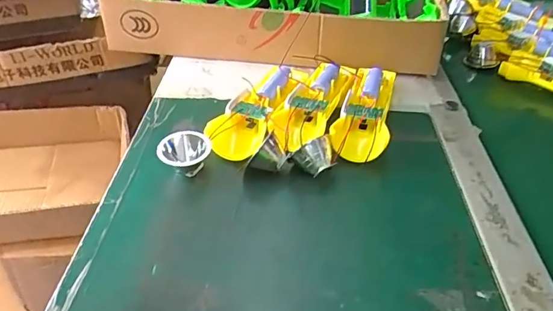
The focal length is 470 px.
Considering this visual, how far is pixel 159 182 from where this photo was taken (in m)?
0.393

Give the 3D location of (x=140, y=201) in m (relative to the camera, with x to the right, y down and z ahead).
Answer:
(-0.109, 0.037, 0.377)

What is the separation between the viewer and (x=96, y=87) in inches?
28.48

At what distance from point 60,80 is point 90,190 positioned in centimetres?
17.1

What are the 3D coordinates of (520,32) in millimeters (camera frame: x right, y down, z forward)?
(341, -172, 659)

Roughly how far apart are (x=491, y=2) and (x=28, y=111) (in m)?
0.761

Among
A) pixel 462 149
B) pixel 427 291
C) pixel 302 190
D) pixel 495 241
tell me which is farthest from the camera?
pixel 462 149

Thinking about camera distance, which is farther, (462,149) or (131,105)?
(131,105)

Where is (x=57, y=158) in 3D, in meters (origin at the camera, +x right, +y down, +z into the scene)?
(-0.342, 0.004, 0.734)

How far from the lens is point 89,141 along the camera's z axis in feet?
2.501

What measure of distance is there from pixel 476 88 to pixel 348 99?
262 millimetres

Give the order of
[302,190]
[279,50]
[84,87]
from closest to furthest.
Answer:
[302,190] < [279,50] < [84,87]

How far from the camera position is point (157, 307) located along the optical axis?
1.001 feet

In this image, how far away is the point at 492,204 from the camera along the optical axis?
0.392 m

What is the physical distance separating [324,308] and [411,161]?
184mm

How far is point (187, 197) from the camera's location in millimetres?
384

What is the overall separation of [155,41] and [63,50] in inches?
7.20

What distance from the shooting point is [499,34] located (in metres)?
0.656

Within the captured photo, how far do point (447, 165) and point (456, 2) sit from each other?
43.1cm

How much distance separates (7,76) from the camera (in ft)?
2.273

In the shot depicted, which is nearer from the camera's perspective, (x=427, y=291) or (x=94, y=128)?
(x=427, y=291)

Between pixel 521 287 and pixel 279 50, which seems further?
pixel 279 50

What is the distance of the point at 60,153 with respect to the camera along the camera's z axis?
74.0 centimetres
